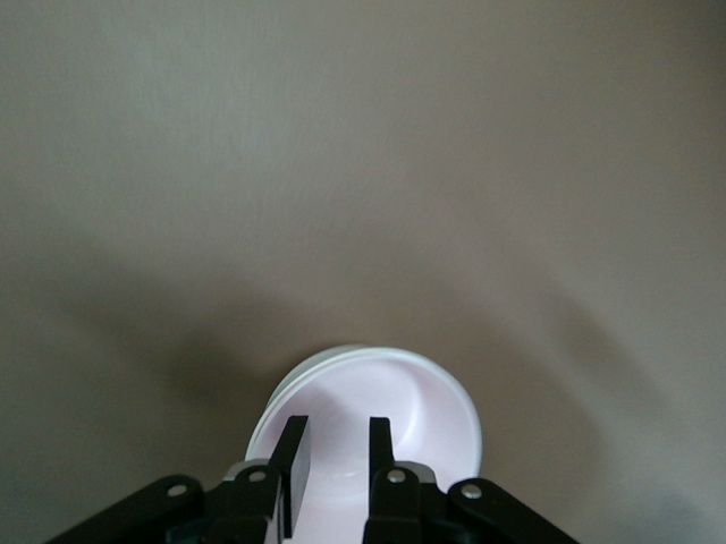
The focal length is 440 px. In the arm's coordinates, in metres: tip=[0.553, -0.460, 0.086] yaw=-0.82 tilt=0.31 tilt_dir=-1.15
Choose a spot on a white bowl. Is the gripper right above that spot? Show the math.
White bowl: pixel (344, 385)
Going straight down, the gripper lands at: (306, 369)
Error right in the picture ≈ 0.018 m
Error up in the picture ≈ -0.009 m
Picture right, in the arm's axes = (cos(yaw), sin(yaw)) = (cos(-0.82), sin(-0.82)) = (0.682, -0.731)
Picture up, in the arm's axes = (-sin(yaw), cos(yaw)) = (0.731, 0.682)
Move = error right × picture right + error up × picture up = 0.018 × (0.682, -0.731) + (-0.009) × (0.731, 0.682) = (0.006, -0.019) m
Goal = tip + move = (0.553, -0.460) + (0.006, -0.019) = (0.559, -0.479) m
Distance to move = √(0.006² + (-0.019)²) = 0.01992 m
Lined up (within 0.02 m)? 0.01992 < 0.02, so yes
